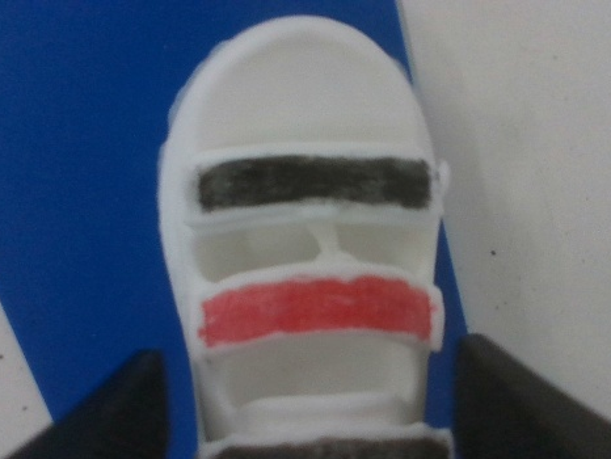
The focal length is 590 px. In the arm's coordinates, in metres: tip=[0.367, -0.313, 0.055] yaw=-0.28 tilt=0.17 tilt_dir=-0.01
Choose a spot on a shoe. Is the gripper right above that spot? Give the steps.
Shoe: at (306, 262)
Where the gripper would land: (318, 391)
Offset right in the image ~ -0.002 m
Offset up in the image ~ 0.029 m
Image right, in the arm's axes = (cos(yaw), sin(yaw)) = (cos(-0.28), sin(-0.28)) = (0.961, -0.276)
Image up, in the arm's axes = (-sin(yaw), cos(yaw)) = (0.276, 0.961)
Move = offset right * image right + offset up * image up = -0.002 * (0.961, -0.276) + 0.029 * (0.276, 0.961) = (0.006, 0.028) m
Target = tip + move = (0.367, -0.313) + (0.006, 0.028) = (0.373, -0.285) m
Distance to move = sqrt(0.006**2 + 0.028**2) = 0.029 m
Lined up (within 0.02 m)? 0.029 >= 0.02, so no
